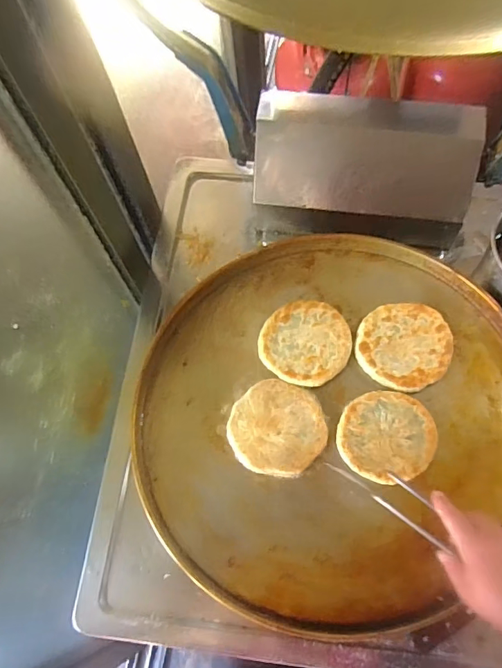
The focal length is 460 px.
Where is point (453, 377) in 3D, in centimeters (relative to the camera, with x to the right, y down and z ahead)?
(27.6, 6.3, 60.8)

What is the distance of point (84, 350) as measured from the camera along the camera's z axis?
640mm

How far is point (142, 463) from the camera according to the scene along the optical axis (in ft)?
1.902

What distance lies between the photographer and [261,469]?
0.563 metres

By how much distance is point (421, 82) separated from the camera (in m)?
1.248

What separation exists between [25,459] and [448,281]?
587 mm

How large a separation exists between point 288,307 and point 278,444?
0.194 meters

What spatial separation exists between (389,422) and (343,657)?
30.5 cm

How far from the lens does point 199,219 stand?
0.793 meters

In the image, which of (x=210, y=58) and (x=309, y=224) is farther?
(x=309, y=224)

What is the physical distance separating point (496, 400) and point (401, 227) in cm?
29.2

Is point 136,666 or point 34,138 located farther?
point 136,666

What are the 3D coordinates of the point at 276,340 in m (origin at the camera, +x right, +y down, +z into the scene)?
(0.036, 0.015, 0.632)

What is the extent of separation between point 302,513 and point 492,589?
233 millimetres

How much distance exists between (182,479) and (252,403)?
133 mm

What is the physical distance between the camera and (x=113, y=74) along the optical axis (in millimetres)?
1505

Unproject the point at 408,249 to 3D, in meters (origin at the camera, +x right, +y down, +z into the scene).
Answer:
(0.226, -0.113, 0.680)

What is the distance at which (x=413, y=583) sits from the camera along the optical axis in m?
0.491

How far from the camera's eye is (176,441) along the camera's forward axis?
0.592 m

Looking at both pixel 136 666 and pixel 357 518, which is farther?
pixel 136 666

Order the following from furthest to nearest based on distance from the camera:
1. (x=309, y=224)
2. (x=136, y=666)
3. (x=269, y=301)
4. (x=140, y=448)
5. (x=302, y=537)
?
(x=136, y=666), (x=309, y=224), (x=269, y=301), (x=140, y=448), (x=302, y=537)

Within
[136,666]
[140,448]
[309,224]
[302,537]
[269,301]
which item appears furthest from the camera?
[136,666]

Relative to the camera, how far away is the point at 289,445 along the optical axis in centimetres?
56.9
